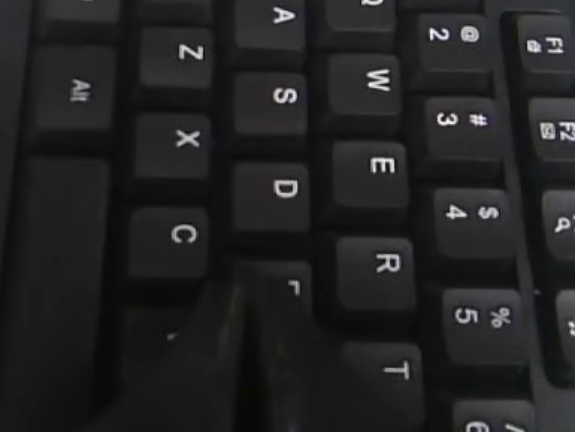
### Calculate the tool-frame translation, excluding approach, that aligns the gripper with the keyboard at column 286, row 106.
You'd move 8 millimeters right and 34 millimeters up.

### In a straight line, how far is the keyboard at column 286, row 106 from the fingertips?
It measures 53 millimeters.

